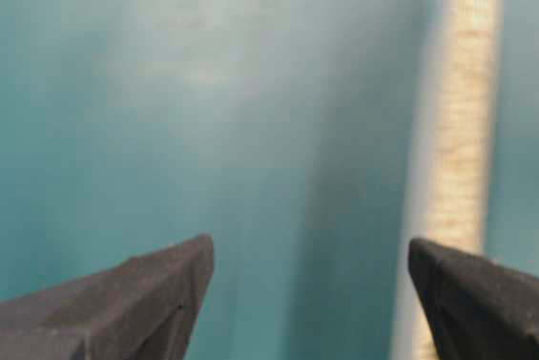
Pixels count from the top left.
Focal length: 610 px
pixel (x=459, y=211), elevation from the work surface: 0.05 m
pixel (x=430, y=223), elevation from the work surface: 0.05 m
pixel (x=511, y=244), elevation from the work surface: 0.00 m
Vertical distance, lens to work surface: 0.24 m
